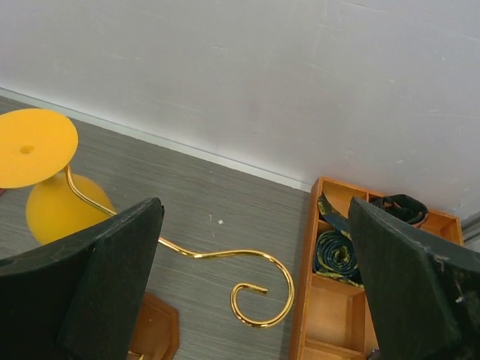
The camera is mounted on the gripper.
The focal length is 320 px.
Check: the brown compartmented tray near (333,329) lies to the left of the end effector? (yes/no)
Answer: No
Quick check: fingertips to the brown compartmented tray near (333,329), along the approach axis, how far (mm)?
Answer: 35 mm
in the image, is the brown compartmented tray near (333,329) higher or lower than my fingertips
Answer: Lower
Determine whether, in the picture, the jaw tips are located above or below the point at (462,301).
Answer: Above
